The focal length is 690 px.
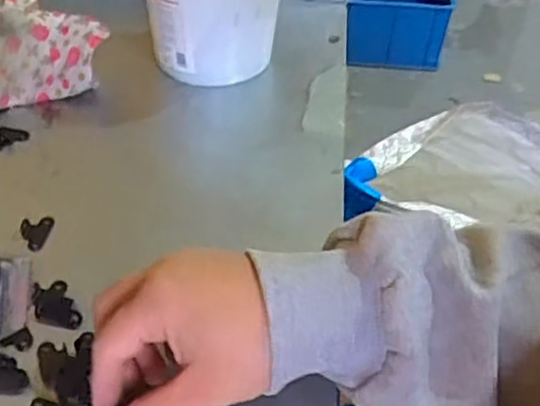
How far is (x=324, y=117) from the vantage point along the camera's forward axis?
545 mm

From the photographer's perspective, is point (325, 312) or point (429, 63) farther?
point (429, 63)

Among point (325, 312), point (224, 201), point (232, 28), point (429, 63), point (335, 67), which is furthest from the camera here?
point (429, 63)

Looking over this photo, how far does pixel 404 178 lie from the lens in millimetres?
1052

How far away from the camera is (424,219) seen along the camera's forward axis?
0.346 meters

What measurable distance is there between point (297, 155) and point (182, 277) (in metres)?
0.218

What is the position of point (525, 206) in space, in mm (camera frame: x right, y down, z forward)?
(369, 5, 1037)

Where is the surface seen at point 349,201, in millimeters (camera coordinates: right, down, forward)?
(84, -2, 757)

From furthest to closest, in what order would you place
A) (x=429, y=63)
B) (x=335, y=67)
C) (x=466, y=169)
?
(x=429, y=63) > (x=466, y=169) > (x=335, y=67)

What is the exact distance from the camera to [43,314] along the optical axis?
0.397 meters

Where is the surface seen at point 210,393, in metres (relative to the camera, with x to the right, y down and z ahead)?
(-0.028, 0.089, 0.322)

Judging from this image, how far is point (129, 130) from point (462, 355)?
309 mm

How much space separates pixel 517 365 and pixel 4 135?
384mm

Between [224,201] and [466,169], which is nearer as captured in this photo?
[224,201]

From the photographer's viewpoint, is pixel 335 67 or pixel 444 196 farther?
pixel 444 196

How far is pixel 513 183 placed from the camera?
3.384 feet

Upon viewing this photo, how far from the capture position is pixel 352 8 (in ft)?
6.509

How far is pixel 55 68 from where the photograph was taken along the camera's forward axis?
53.6 cm

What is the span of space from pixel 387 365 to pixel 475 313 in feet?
0.155

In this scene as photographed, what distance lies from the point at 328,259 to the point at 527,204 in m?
0.776

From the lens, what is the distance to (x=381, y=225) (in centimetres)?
33.3

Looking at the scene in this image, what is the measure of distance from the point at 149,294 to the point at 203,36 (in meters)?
0.278

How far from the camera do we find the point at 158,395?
32.7 cm
